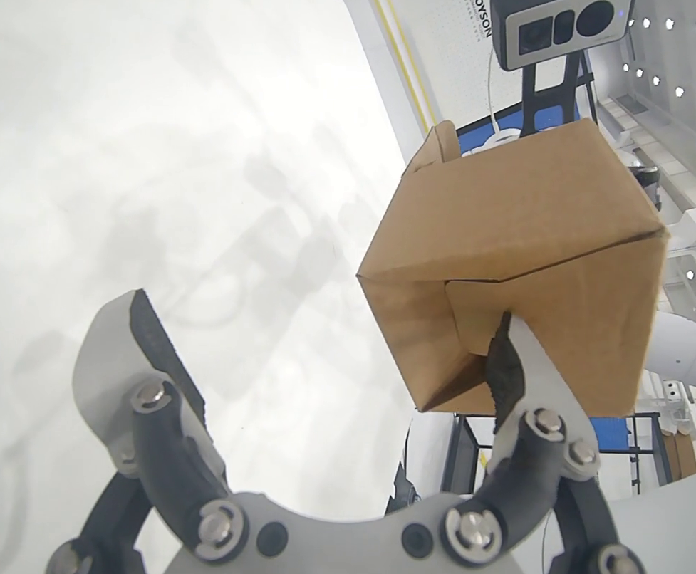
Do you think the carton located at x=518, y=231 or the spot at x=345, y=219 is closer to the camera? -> The carton located at x=518, y=231
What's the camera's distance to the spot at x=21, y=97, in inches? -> Approximately 7.1 in
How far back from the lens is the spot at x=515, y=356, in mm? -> Approximately 100 mm
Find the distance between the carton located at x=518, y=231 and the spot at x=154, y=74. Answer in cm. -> Approximately 28.9 cm
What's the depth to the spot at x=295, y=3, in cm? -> Approximately 43.5 cm
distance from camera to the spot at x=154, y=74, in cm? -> Approximately 25.4 cm
